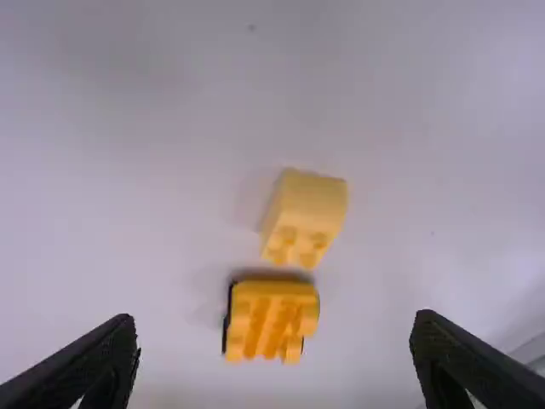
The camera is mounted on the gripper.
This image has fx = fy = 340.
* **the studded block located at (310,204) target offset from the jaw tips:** right: 0.016 m; up: 0.006 m; forward: 0.070 m
